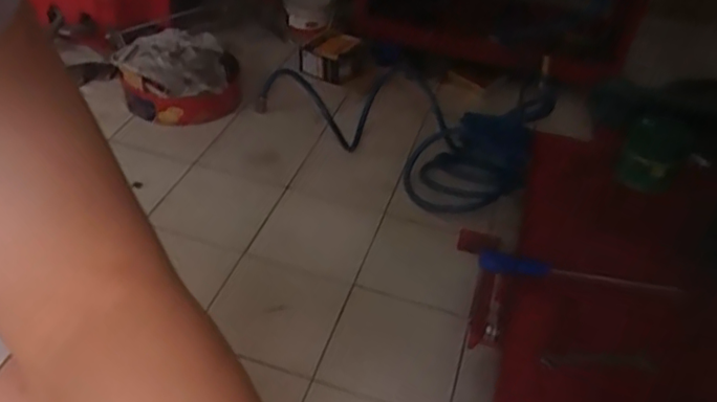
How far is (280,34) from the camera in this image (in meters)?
1.483

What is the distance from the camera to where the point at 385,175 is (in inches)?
48.28

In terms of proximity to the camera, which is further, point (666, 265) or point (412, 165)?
point (412, 165)

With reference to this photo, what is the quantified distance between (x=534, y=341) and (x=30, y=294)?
24.64 inches

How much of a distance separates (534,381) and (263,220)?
0.566 meters

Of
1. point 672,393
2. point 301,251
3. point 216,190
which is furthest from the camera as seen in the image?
point 216,190

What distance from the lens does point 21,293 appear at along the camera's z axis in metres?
0.247

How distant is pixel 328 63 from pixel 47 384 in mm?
1191

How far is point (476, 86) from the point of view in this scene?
1.347 m

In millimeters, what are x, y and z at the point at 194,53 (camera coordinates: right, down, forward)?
(-325, -292, 1270)

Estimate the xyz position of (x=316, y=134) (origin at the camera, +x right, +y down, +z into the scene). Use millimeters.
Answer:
(-82, -129, 1243)

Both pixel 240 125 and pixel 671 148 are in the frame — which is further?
pixel 240 125

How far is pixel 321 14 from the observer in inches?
56.74

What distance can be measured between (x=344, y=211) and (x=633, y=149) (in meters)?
0.501

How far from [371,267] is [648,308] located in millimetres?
432

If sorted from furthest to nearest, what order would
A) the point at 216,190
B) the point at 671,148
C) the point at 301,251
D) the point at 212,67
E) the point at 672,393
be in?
the point at 212,67 → the point at 216,190 → the point at 301,251 → the point at 671,148 → the point at 672,393

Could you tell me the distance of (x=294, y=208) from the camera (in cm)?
115.9

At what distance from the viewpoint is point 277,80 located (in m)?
1.249

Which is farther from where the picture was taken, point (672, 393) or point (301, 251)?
point (301, 251)

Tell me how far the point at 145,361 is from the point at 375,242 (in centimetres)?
89.6

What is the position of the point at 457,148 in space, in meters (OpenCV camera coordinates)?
(0.198, -0.106, 1.281)

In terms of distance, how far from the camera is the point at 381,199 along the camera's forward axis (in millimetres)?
1198

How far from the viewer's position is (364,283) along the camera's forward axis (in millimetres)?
1061
